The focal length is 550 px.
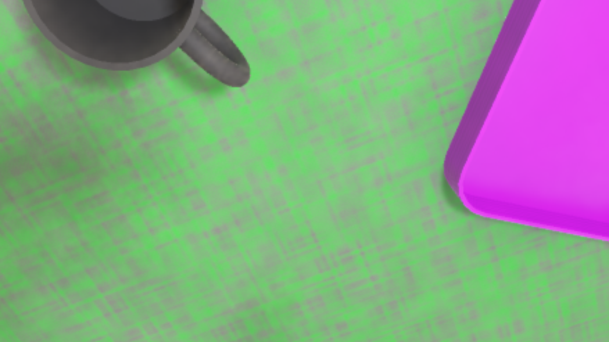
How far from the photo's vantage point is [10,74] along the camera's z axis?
0.28 m

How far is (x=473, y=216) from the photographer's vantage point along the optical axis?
14.01 inches

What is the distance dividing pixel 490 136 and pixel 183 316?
0.22 meters

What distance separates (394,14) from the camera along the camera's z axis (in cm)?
28.9

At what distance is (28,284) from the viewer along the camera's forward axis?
1.108ft

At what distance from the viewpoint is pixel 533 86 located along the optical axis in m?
0.32

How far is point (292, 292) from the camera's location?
0.37 metres

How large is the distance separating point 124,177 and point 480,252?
0.753 feet

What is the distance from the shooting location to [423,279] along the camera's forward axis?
0.37 m

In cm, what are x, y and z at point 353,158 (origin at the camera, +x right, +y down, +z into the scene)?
(2.8, -0.7, 32.6)

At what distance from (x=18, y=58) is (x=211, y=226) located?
0.14 metres

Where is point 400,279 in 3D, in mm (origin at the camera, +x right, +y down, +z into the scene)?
(62, 71, 372)

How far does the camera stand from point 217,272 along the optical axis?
0.35 meters
